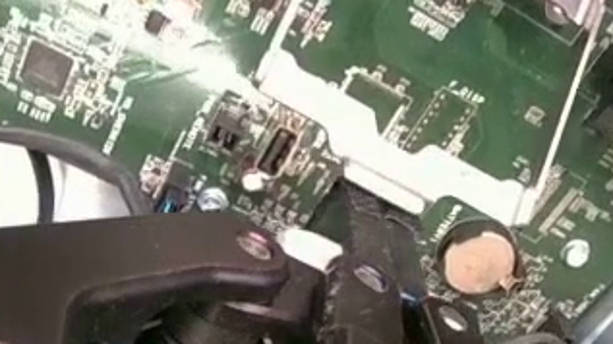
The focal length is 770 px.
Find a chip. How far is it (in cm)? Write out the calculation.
Location: (45, 72)
Edge pixels: (25, 60), (68, 77)
Size in the image = √((68 - 25)² + (77 - 60)²) = 46 px
Real size ≈ 1.1 cm
Depth = focal length · real size / size in the image = 770 · 1.1 / 46 = 18.4 cm
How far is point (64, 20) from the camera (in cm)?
18.1
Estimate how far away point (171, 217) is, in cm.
11.1
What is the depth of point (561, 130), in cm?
19.4
